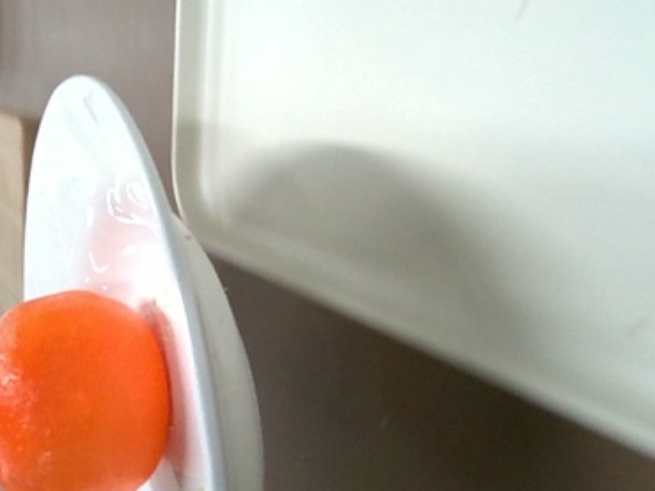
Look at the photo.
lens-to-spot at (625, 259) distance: 6.3in
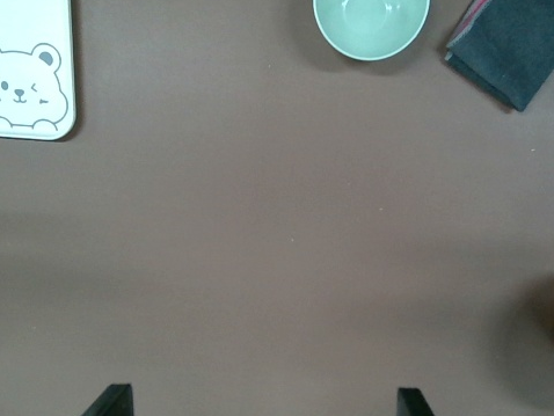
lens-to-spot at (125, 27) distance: 21.3in
